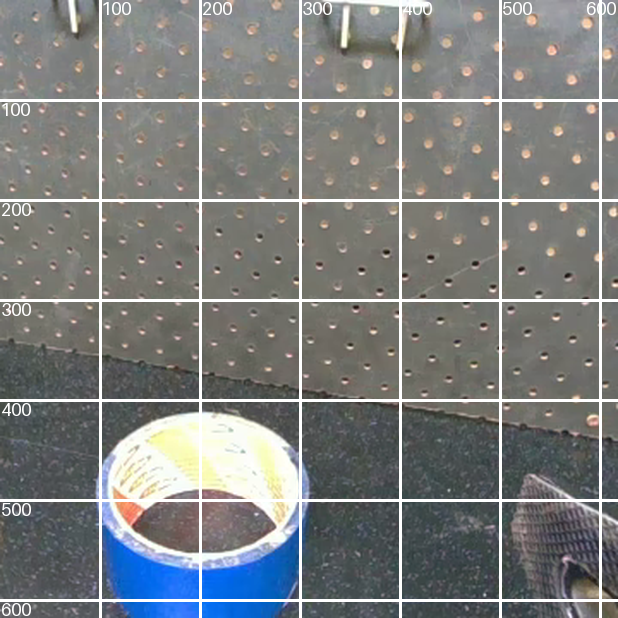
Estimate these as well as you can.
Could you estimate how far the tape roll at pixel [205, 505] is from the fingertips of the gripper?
210 mm
